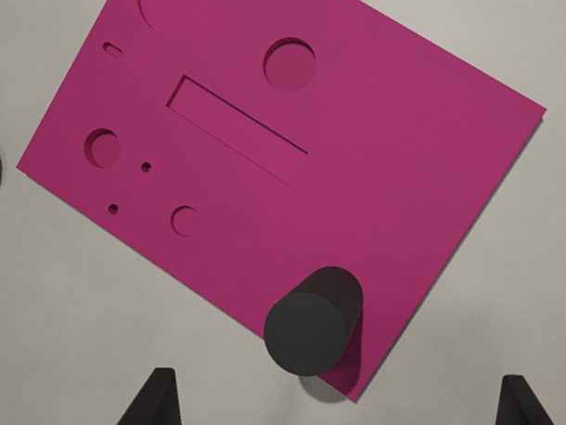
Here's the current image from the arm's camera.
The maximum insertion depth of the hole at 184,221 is 0.4 cm.
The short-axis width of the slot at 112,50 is 0.4 cm.
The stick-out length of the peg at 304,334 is 6.0 cm.
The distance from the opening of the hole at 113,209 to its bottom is 0.7 cm.
